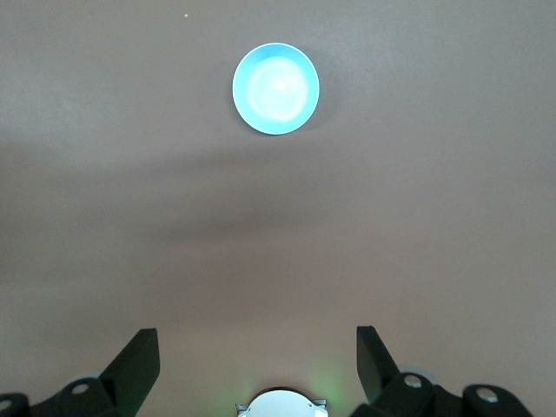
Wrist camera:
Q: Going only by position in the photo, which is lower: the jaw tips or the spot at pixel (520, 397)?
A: the spot at pixel (520, 397)
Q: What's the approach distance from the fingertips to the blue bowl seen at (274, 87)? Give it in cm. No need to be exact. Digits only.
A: 36
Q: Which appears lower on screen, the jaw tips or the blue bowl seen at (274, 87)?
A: the jaw tips
